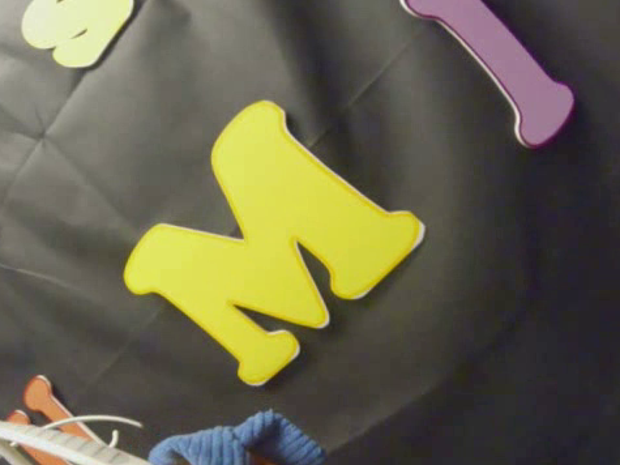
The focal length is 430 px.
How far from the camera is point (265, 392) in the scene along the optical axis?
1.817 ft

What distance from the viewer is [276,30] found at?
50.7cm

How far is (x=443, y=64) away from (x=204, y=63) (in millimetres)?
319

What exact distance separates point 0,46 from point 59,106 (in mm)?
280

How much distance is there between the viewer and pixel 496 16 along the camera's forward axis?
44.8 centimetres

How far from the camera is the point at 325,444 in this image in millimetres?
542

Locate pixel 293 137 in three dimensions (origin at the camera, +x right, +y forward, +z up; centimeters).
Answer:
(-1.7, 50.9, 13.3)

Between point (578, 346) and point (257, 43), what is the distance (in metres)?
0.647

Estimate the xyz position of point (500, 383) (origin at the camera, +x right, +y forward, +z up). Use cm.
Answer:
(28.0, 51.3, -22.4)

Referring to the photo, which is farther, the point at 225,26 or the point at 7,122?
the point at 7,122

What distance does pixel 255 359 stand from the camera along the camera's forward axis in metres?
0.550

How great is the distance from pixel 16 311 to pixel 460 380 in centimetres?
76.0

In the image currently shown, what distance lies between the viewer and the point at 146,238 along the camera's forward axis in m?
0.561

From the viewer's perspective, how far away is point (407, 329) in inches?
20.27

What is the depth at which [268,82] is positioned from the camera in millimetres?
516

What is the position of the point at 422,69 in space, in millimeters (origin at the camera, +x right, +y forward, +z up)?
(146, 473, 229)

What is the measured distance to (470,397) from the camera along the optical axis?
1.701 ft

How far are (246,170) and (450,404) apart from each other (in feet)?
1.490

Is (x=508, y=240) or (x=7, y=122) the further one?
(x=7, y=122)

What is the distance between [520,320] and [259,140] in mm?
428

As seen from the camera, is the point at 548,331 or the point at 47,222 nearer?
the point at 548,331
